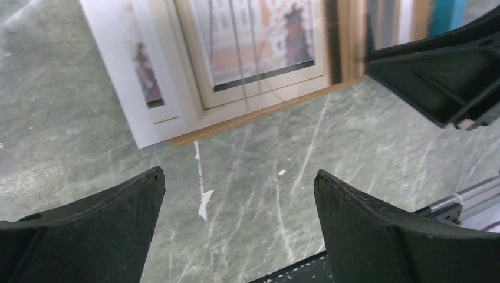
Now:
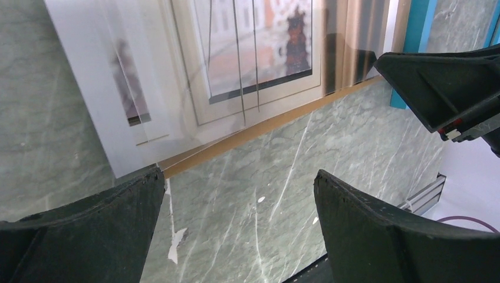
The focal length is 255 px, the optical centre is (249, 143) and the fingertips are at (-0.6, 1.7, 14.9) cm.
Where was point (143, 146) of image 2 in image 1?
[159, 125]
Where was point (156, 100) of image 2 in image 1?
[168, 88]
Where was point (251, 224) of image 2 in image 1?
[273, 194]
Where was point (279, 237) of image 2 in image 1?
[302, 211]
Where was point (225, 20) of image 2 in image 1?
[224, 21]
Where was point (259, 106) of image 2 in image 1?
[261, 94]
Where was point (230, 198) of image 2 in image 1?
[252, 168]
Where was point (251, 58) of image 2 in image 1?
[250, 52]
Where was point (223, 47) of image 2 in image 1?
[223, 44]
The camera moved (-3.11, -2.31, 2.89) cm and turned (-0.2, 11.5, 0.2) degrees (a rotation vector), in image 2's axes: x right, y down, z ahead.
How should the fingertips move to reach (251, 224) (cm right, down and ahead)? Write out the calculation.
In image 1: (273, 194)
Lens distortion: small
Without the rotation = (273, 194) rotated by (0.2, -11.5, -0.2) degrees = (222, 193)
Disparity in y = 193 - 224 = -31 px
Pixels from centre = 193 - 143 = 50 px
Depth = (focal length * move down - pixels from centre * move ahead) / disparity = (255 * (-2.31) - 50 * 2.89) / (-31) = (-589.05 - 144.5) / (-31) = -733.55 / (-31) = 23.7 cm
Right of the camera = (x - centre x) * depth / focal length = (251 - 249) * 23.7 / 255 = 0.2 cm
Down from the camera = (y - centre y) * depth / focal length = (224 - 143) * 23.7 / 255 = 7.5 cm
From the fingertips = (right, down, depth) - fingertips = (0.2, 7.5, 23.7) - (-0.6, 1.7, 14.9) = (0.8, 5.8, 8.8) cm
Is that point where the fingertips would close? no
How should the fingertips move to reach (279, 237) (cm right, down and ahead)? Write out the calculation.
In image 1: (302, 211)
Lens distortion: small
Without the rotation = (302, 211) rotated by (0.2, -11.5, -0.2) degrees = (250, 209)
Disparity in x = 250 - 279 = -29 px
Pixels from centre = 250 - 249 = 1 px
Depth = (focal length * move right - pixels from centre * move ahead) / disparity = (255 * (-3.11) - 1 * 2.89) / (-29) = (-793.05 - 2.89) / (-29) = -795.94 / (-29) = 27.4 cm
Right of the camera = (x - centre x) * depth / focal length = (279 - 249) * 27.4 / 255 = 3.2 cm
Down from the camera = (y - centre y) * depth / focal length = (237 - 143) * 27.4 / 255 = 10.1 cm
From the fingertips = (right, down, depth) - fingertips = (3.2, 10.1, 27.4) - (-0.6, 1.7, 14.9) = (3.8, 8.4, 12.5) cm
Is that point where the fingertips would close? no
